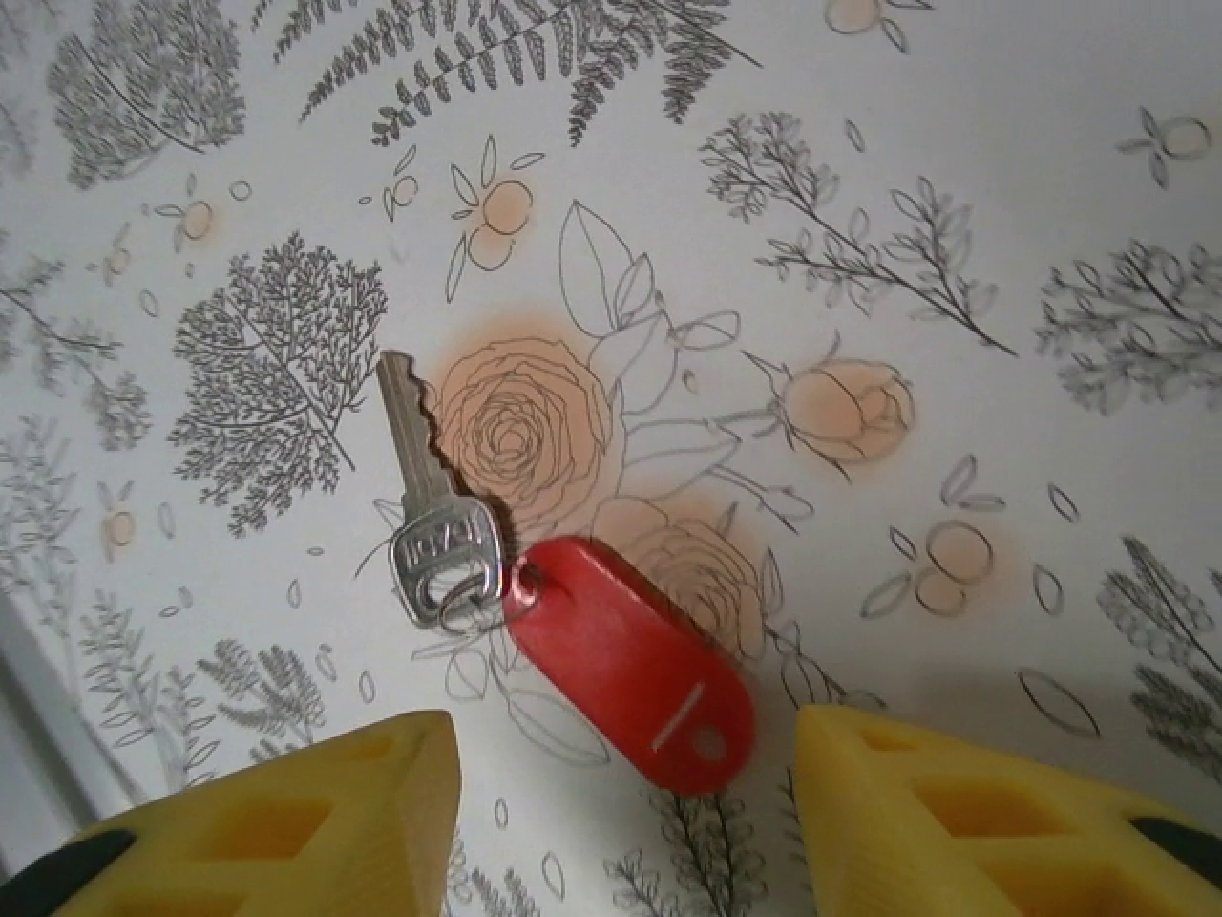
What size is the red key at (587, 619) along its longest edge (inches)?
I make the red key at (587, 619) about 1.9 inches.
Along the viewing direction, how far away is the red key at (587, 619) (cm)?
About 12.1 centimeters from the camera.
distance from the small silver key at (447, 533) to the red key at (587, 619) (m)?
roughly 0.030 meters
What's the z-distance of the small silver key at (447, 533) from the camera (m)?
I'd say 0.132 meters.
